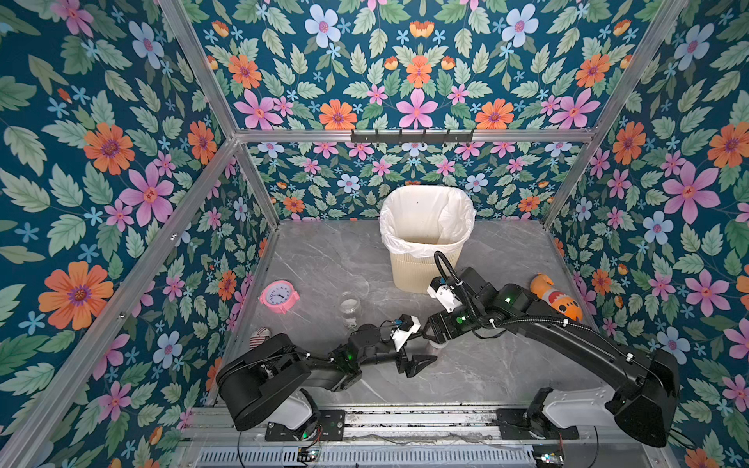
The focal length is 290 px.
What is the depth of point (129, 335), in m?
0.609
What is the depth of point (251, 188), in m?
1.088
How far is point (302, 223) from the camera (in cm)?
124.8
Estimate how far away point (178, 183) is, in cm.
74.1
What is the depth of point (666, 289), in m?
0.733
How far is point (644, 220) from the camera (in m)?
0.793
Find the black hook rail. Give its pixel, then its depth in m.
(376, 137), 0.934 m
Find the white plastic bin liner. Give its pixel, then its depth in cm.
(425, 221), 98.4 cm
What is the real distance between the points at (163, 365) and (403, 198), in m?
0.773
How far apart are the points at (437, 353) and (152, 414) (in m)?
0.728
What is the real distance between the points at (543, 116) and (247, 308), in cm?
119.2
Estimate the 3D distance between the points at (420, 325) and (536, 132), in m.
0.757
